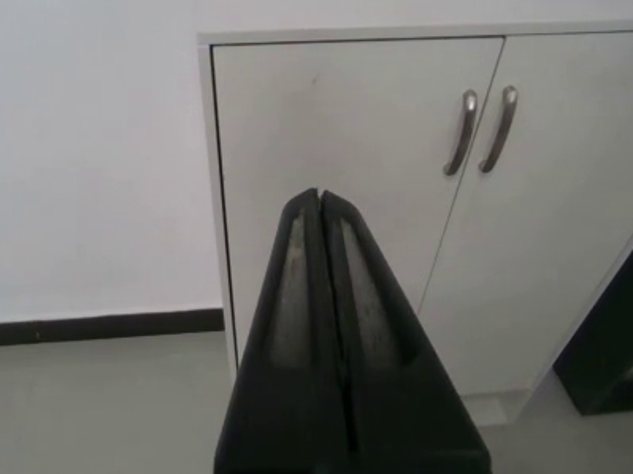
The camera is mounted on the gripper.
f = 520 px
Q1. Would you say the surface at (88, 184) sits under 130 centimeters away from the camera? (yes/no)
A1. Yes.

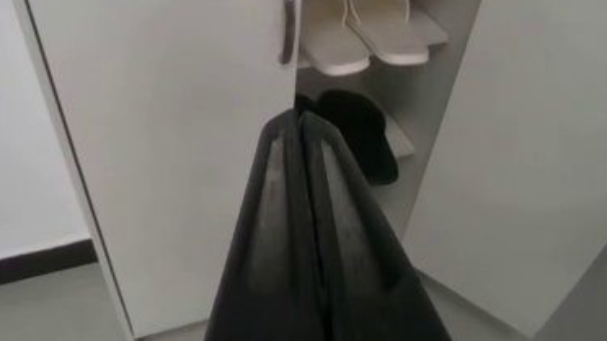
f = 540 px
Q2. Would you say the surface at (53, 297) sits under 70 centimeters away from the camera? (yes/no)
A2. No.

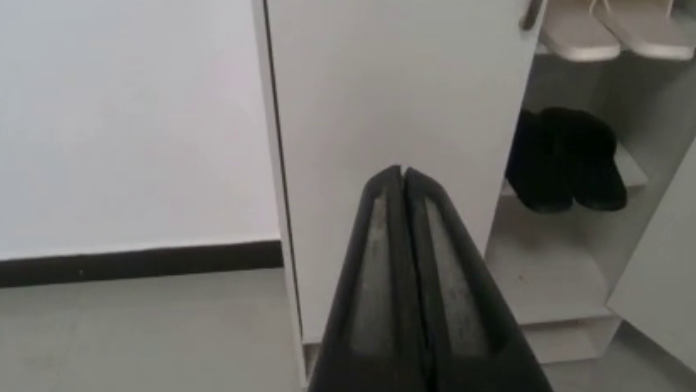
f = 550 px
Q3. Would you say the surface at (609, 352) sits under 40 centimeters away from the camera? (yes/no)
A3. No.

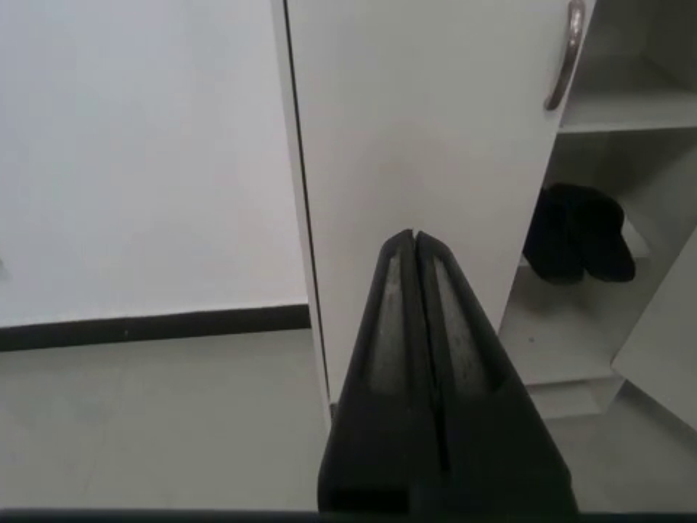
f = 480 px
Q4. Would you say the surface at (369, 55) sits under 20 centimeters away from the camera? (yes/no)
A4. No.

